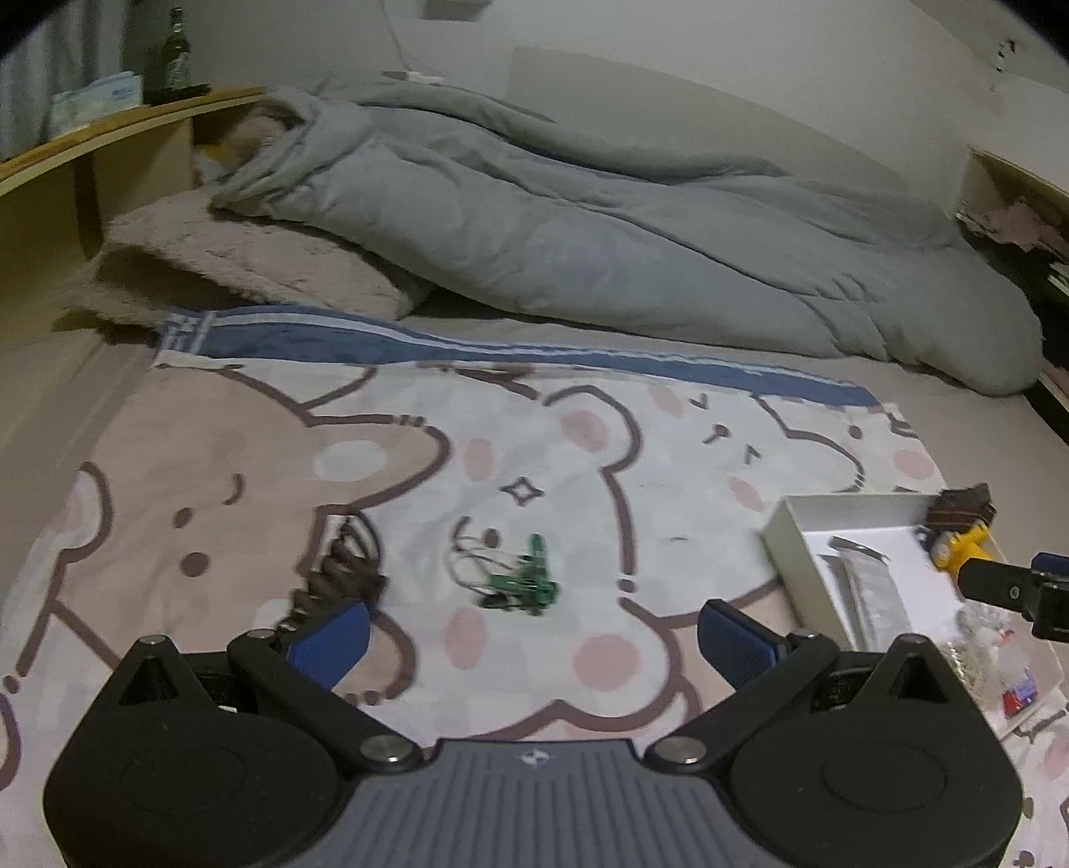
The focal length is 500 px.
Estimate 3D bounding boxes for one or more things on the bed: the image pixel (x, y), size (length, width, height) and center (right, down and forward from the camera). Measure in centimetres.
1. green toy: [528, 587]; [6.1, 4.7, 2.2]; [-1.6, 10.1, 32.8] cm

